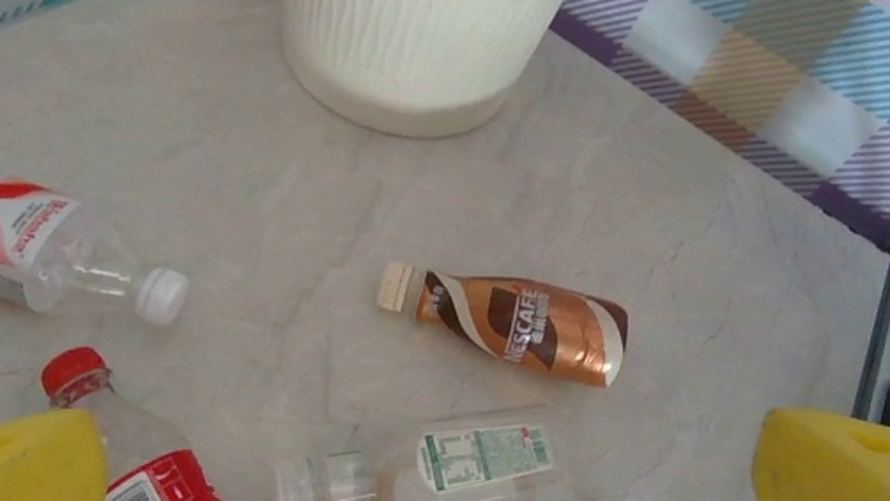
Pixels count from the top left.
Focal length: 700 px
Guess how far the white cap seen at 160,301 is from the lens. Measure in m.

Roughly 0.397 meters

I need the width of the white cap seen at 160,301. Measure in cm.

Roughly 2.5 centimeters

